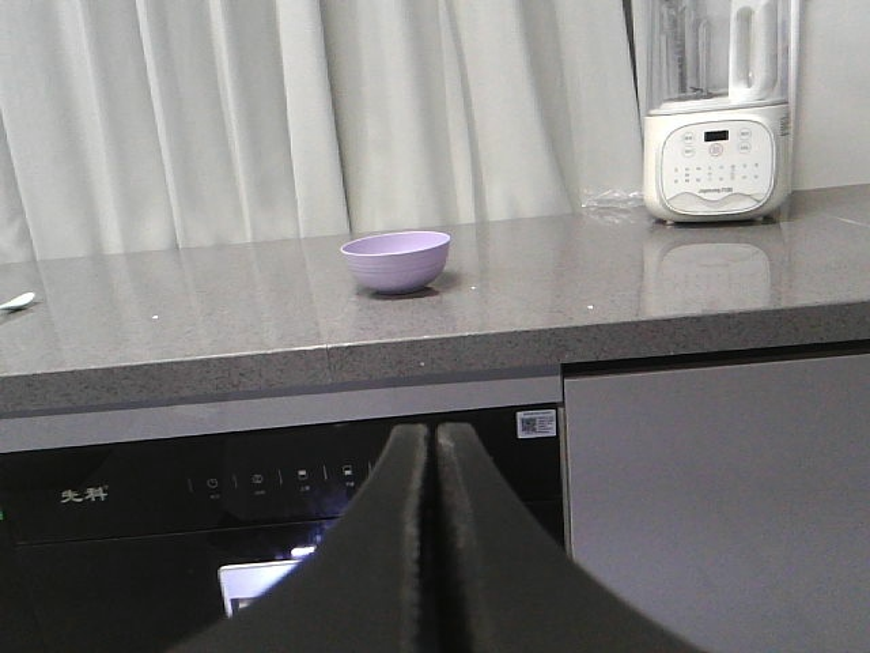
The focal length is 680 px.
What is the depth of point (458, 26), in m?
1.19
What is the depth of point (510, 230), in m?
1.14
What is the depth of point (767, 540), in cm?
71.6
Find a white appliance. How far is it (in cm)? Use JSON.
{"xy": [721, 57], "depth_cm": 100.1}
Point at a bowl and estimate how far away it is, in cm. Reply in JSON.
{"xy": [400, 261], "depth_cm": 75.3}
